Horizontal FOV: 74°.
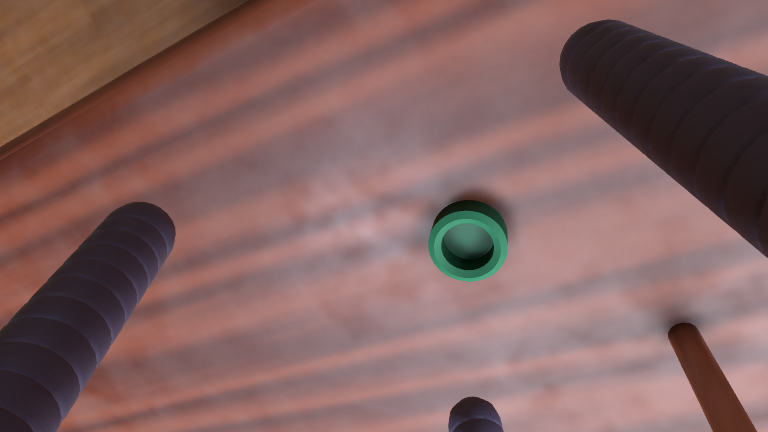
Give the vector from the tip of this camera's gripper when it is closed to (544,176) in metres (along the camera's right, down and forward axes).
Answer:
(0.091, -0.032, 0.162)

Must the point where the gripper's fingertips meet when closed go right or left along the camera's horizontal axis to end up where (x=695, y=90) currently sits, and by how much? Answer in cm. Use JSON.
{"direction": "right", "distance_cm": 3.6}

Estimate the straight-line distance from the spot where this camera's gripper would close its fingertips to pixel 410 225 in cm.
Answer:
19.4

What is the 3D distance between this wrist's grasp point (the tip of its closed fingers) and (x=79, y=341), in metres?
0.078

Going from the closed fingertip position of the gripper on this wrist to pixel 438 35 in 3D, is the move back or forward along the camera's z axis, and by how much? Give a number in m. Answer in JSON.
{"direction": "forward", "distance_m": 0.144}

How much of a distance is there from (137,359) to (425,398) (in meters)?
0.249

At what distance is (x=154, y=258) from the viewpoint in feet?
0.384

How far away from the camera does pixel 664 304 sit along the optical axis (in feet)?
1.043

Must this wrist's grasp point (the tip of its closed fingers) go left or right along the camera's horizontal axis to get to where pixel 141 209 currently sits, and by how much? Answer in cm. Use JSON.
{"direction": "left", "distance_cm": 6.3}

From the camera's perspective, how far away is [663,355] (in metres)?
0.331

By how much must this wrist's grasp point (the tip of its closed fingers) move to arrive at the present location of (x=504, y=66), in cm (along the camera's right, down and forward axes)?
(6.2, -9.2, 14.3)

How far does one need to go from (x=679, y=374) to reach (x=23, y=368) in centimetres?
36.6

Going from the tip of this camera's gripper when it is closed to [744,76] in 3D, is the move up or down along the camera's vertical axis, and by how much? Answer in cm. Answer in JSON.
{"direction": "up", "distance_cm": 2.6}

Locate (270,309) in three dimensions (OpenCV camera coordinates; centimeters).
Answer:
(-8.6, 7.1, 38.6)

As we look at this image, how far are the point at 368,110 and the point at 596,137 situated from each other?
0.133 meters

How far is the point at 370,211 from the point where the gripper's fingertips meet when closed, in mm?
196

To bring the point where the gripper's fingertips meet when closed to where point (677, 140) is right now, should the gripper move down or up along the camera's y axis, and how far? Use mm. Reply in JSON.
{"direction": "up", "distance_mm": 19}

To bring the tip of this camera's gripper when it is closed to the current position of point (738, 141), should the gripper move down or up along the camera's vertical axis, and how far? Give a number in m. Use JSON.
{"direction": "up", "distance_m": 0.017}

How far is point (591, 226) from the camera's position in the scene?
309mm

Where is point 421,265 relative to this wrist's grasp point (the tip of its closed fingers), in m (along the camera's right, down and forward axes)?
(0.021, 0.024, 0.203)
